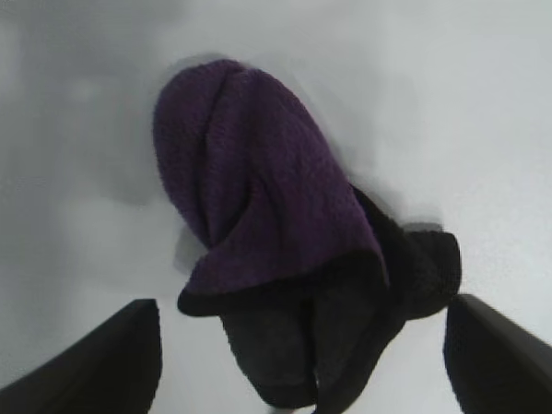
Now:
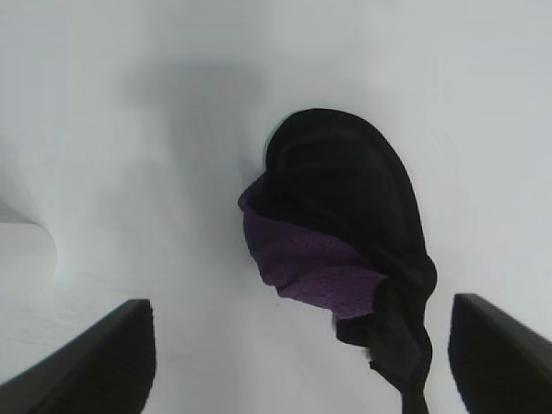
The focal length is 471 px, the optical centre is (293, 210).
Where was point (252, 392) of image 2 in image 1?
out of view
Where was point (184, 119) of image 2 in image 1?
out of view
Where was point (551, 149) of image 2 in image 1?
[400, 171]
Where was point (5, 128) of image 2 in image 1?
out of view
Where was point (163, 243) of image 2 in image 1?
out of view
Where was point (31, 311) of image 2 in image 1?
out of view
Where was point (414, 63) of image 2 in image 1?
[221, 20]
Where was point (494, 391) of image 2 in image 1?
on the gripper
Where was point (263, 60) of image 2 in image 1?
out of view
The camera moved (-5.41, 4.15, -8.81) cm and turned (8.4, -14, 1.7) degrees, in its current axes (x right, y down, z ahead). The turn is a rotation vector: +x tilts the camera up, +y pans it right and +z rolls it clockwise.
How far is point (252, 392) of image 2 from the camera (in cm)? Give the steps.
Match in image 1: out of view, so can't triangulate
Depth ≈ 30.1 cm
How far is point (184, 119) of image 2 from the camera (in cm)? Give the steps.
Match in image 1: out of view, so can't triangulate
Depth ≈ 32.4 cm
